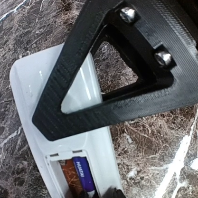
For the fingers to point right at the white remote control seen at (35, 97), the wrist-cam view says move up.
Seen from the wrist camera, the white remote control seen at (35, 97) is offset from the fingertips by 0.034m to the left.
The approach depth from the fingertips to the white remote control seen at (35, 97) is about 0.011m.
